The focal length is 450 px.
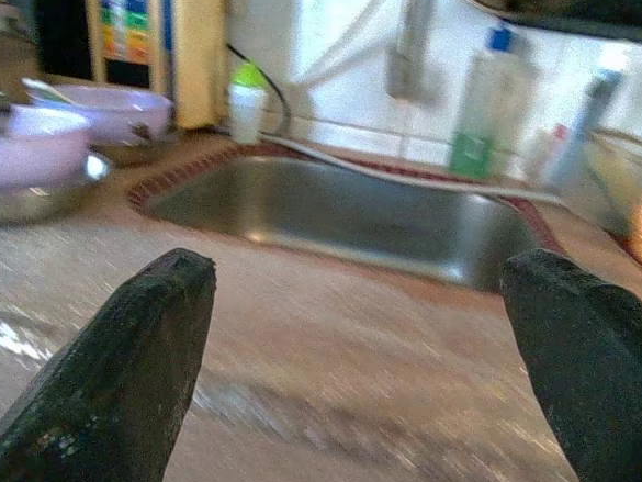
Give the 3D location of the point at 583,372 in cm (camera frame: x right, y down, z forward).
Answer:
(4.5, 2.2, 7.4)

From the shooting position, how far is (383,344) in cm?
24.3

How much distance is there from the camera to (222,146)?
0.618 metres

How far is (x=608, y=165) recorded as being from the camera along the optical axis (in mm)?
480

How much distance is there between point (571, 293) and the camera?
0.078 m

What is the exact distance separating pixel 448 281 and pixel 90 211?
46.9 cm

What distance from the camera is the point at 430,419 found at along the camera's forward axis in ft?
0.652

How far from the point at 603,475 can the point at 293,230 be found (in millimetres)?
616

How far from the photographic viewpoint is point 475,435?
0.193 meters

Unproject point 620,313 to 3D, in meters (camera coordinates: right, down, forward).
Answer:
(0.048, 0.012, 0.070)

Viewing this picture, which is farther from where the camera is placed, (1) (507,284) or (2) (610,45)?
(2) (610,45)

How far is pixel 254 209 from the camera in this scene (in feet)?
2.152

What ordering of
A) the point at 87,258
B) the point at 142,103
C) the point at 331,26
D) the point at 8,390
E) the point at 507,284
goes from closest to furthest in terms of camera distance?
the point at 507,284, the point at 8,390, the point at 87,258, the point at 142,103, the point at 331,26

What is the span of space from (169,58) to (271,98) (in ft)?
0.604

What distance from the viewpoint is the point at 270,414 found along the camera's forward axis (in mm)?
200

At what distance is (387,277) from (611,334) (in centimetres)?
24.6

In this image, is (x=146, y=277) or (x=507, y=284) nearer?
(x=146, y=277)

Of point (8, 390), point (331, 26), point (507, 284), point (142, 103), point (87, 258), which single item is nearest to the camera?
point (507, 284)

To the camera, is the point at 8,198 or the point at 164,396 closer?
the point at 164,396

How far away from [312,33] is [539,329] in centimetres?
67.0

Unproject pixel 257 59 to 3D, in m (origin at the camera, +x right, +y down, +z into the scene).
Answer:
(-0.102, -0.289, 0.696)

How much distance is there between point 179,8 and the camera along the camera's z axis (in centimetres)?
53.6

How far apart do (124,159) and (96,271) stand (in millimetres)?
233
